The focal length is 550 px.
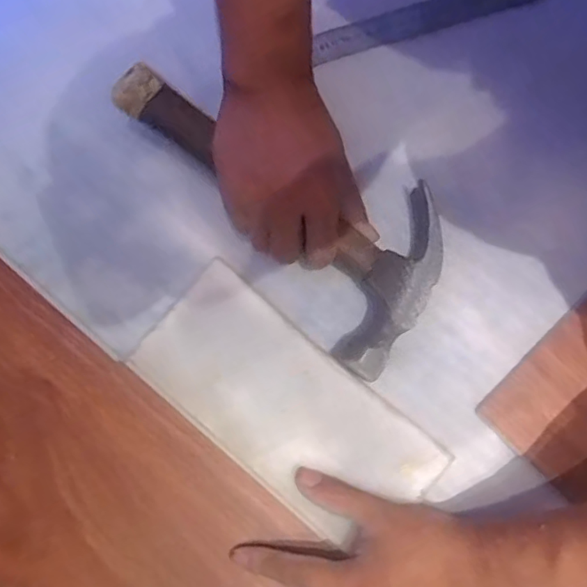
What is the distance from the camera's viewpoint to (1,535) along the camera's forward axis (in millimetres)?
382

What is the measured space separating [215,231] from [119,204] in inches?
3.30

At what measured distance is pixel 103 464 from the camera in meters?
0.399

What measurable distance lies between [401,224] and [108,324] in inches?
9.75

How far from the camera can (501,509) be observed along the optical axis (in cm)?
39.6

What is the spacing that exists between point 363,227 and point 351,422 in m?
0.146

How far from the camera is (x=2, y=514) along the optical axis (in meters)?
0.386

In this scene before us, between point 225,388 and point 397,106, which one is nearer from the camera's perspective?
point 225,388

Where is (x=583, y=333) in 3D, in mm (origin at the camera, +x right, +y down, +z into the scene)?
(225, 31, 424)

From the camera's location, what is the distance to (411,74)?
47.3 centimetres

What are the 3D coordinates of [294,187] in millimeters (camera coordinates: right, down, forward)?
(1, -72, 372)

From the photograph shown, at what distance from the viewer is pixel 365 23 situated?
48.2 centimetres

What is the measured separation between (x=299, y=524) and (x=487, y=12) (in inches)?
17.93

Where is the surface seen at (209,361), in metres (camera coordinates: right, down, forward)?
(-0.062, 0.050, 0.404)

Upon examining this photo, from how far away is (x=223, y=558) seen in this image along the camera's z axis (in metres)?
0.389

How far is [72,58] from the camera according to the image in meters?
0.471

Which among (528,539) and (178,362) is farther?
(178,362)

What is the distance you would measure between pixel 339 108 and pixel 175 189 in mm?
156

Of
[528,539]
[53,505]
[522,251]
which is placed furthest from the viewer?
[522,251]

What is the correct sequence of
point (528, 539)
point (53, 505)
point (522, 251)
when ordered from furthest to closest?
point (522, 251)
point (53, 505)
point (528, 539)

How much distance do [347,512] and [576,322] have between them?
231 mm

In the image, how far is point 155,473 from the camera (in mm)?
401

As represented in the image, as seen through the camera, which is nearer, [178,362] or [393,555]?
[393,555]
